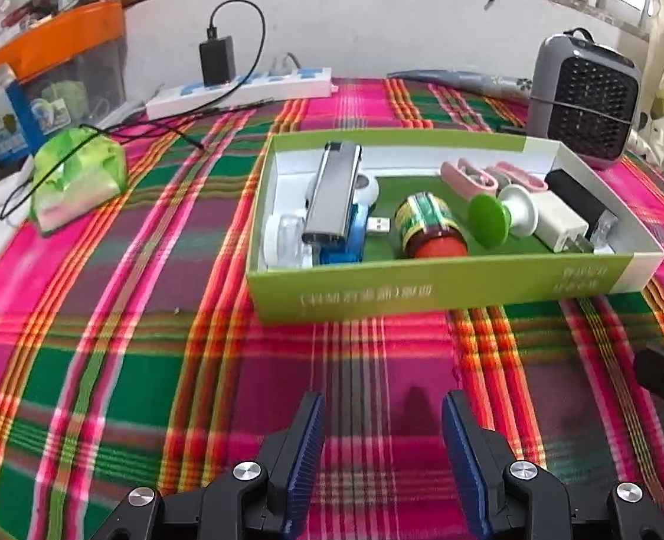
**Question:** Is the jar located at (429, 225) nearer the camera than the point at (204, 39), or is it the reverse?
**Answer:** Of the jar located at (429, 225) and the point at (204, 39), the camera is closer to the jar located at (429, 225).

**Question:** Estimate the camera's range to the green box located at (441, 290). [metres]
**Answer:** The green box located at (441, 290) has a depth from the camera of 0.159 m.

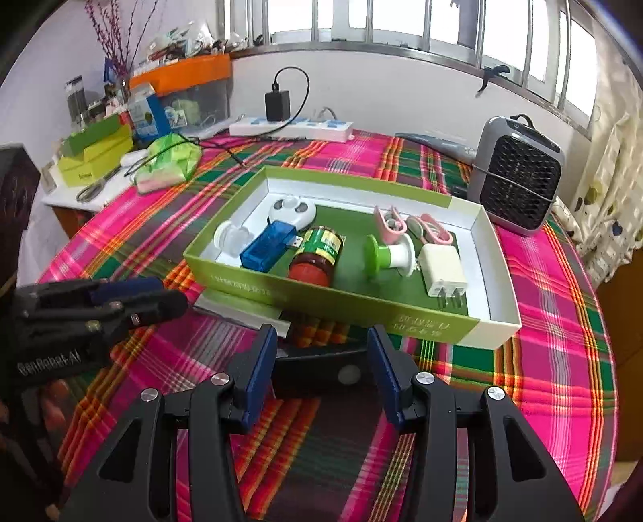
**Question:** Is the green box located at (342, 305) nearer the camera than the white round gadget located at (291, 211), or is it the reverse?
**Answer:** Of the green box located at (342, 305) and the white round gadget located at (291, 211), the camera is closer to the green box.

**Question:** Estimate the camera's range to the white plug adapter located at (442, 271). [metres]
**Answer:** The white plug adapter located at (442, 271) has a depth from the camera of 0.168 m.

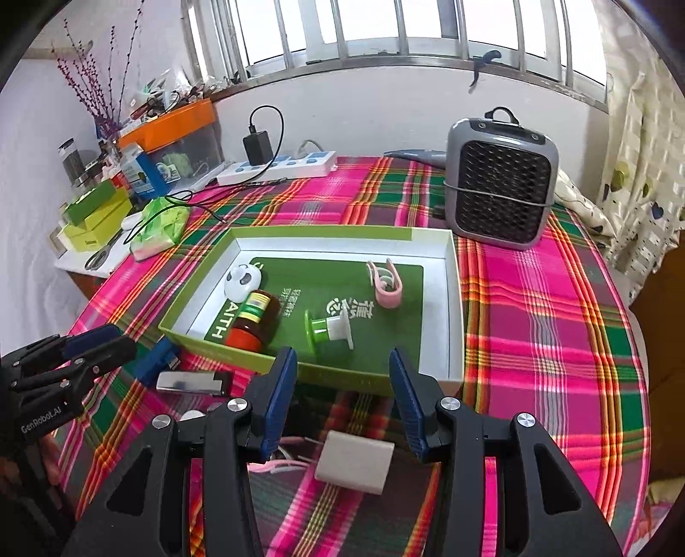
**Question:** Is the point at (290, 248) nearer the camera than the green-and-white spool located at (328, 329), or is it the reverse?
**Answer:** Of the point at (290, 248) and the green-and-white spool located at (328, 329), the camera is closer to the green-and-white spool located at (328, 329).

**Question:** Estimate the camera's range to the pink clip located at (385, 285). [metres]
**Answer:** The pink clip located at (385, 285) has a depth from the camera of 0.214 m.

